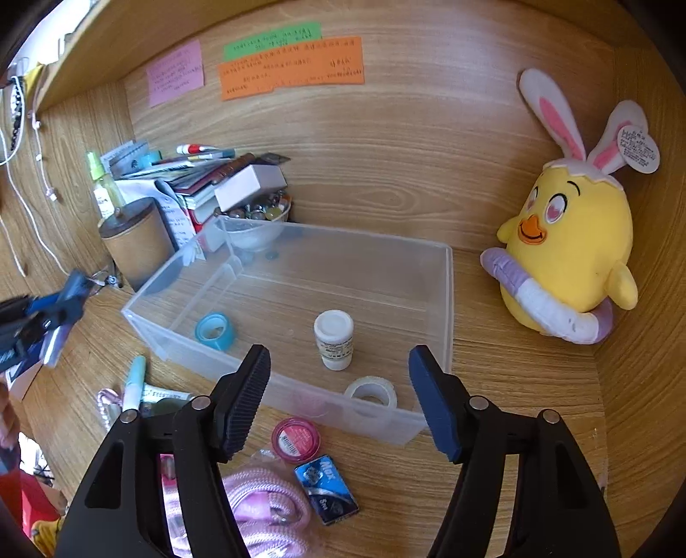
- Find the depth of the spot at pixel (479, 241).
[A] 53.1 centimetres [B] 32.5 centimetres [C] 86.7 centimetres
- B
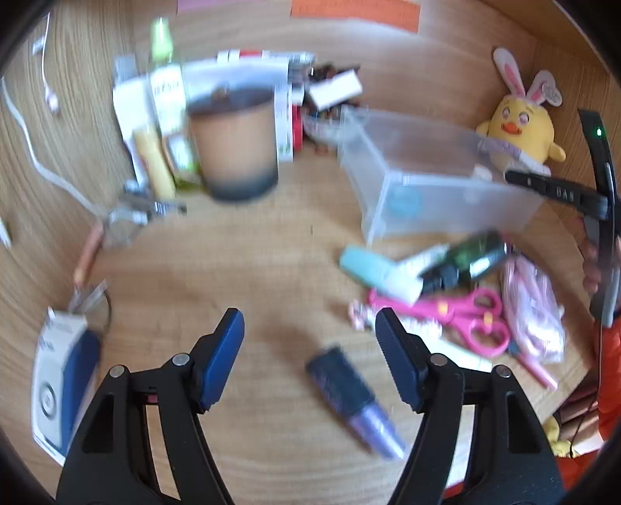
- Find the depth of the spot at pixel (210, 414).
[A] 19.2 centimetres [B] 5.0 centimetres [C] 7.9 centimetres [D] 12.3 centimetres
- D
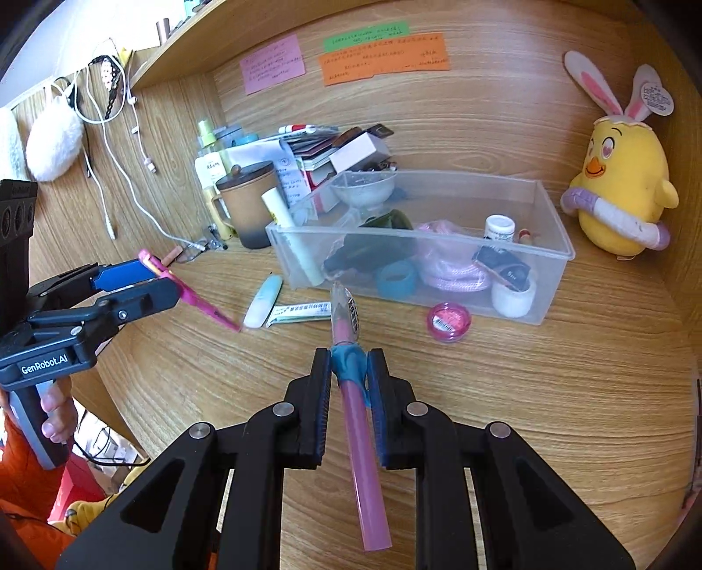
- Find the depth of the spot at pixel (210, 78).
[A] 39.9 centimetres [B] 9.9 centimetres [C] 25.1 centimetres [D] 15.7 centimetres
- A
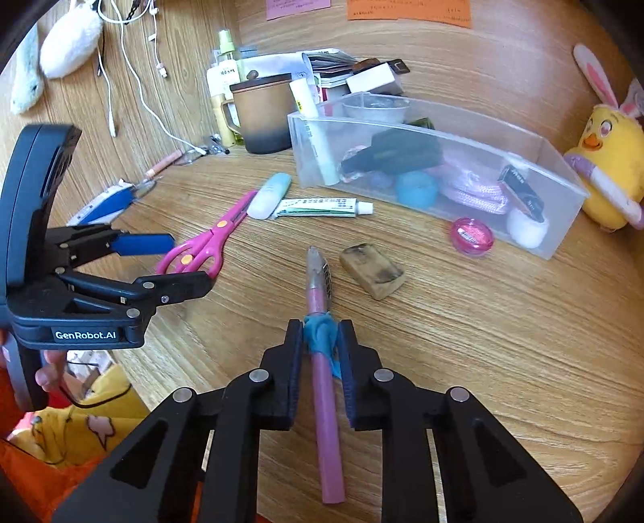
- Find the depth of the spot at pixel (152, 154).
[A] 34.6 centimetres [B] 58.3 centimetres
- A
